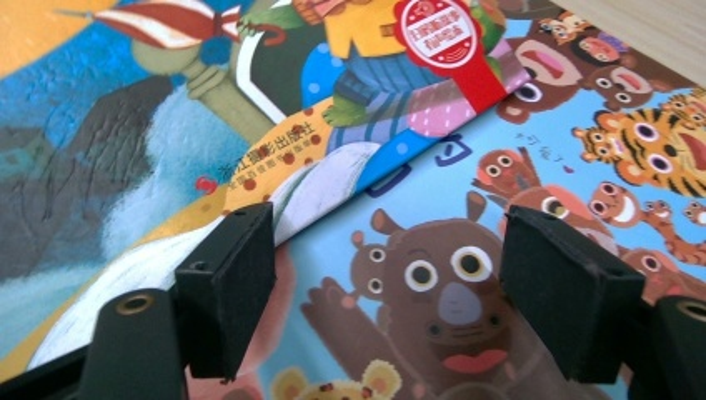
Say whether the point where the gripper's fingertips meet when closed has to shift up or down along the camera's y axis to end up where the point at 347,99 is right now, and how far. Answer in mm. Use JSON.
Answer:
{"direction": "up", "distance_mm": 40}

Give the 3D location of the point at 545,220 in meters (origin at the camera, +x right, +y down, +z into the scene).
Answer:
(0.042, 0.005, 0.079)

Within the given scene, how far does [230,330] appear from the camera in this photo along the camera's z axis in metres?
0.065

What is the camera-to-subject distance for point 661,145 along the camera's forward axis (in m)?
0.135

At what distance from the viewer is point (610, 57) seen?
6.38 inches

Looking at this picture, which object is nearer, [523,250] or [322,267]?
[523,250]

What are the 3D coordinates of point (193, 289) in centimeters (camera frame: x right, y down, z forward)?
(-2.6, 1.5, 6.0)

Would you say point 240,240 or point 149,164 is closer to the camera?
point 240,240

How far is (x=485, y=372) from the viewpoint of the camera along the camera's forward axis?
3.67 inches

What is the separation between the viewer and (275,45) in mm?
131

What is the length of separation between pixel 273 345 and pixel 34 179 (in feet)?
0.259

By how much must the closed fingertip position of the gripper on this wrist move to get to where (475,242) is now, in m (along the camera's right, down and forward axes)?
(0.029, 0.007, 0.000)

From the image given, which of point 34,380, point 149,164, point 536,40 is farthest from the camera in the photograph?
point 536,40

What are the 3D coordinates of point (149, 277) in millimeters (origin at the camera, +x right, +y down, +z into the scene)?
(-48, 18, 85)

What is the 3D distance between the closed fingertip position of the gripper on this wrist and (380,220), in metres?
0.003

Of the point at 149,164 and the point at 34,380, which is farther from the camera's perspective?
the point at 149,164

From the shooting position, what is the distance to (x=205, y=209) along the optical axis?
0.318 ft

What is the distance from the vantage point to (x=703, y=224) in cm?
11.8

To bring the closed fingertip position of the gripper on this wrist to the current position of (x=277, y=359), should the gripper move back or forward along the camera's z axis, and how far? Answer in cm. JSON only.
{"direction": "back", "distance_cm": 1.9}

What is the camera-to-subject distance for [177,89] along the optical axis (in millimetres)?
117

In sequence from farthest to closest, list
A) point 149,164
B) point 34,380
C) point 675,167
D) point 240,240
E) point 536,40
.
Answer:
point 536,40, point 675,167, point 149,164, point 240,240, point 34,380

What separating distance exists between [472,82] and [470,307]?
0.087 metres

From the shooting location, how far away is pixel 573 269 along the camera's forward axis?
66 mm

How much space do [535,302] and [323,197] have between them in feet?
0.192

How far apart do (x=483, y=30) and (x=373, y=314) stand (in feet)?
0.407

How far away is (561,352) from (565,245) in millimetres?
20

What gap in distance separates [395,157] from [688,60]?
0.209m
